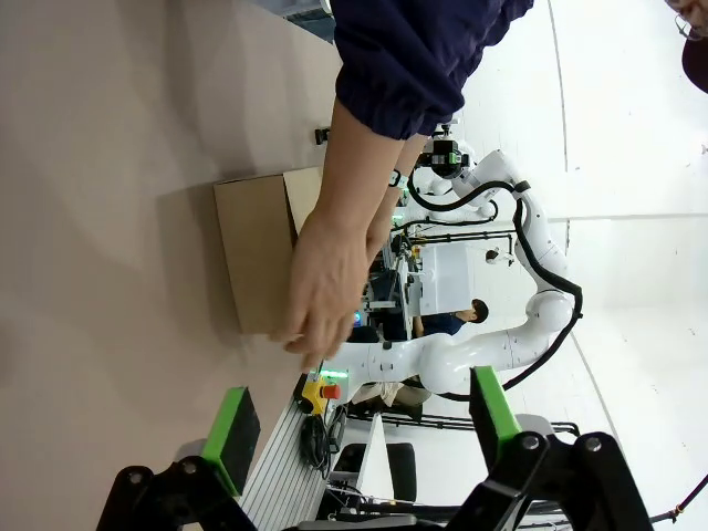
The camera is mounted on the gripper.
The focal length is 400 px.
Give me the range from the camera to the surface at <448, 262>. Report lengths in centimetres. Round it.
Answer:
That's 284 centimetres.
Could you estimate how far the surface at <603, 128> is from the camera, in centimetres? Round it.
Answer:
340 centimetres, roughly.
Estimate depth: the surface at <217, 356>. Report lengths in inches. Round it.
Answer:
About 16 inches from the camera.
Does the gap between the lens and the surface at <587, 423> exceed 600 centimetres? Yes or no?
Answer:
no
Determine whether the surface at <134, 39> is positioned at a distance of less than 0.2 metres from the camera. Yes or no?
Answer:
no
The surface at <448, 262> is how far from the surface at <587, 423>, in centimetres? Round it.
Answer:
approx 180 centimetres
